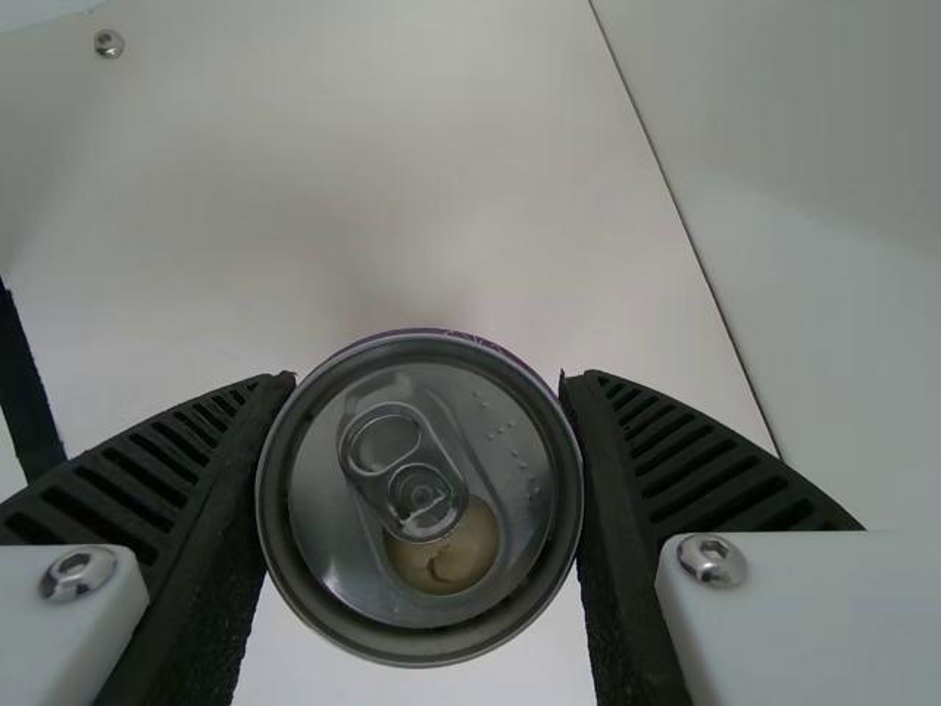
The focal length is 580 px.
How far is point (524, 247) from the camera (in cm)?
26.7
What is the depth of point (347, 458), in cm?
9.3
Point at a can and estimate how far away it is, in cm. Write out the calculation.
Pixel: (419, 491)
Opposite edges: (419, 330), (419, 665)
Apparent span = 665 − 330 = 335 px
Actual span ≈ 5.3 cm
Distance from the camera = focal length × actual span / apparent span = 580 × 5.3 / 335 = 9.2 cm
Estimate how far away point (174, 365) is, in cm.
25.3
